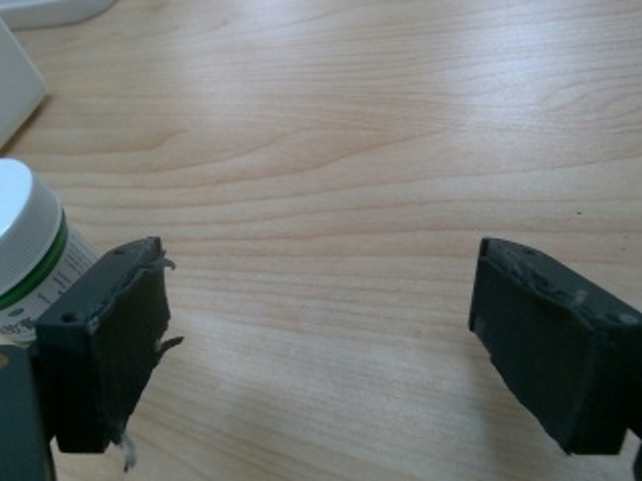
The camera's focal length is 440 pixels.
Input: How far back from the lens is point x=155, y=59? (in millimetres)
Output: 239 millimetres
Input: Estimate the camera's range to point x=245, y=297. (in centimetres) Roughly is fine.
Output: 13 centimetres
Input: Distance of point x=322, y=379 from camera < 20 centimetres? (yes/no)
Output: yes
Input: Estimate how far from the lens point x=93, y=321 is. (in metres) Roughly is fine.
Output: 0.06 metres
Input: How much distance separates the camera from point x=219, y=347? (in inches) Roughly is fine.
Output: 5 inches
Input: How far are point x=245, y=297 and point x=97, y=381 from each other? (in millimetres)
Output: 69 millimetres
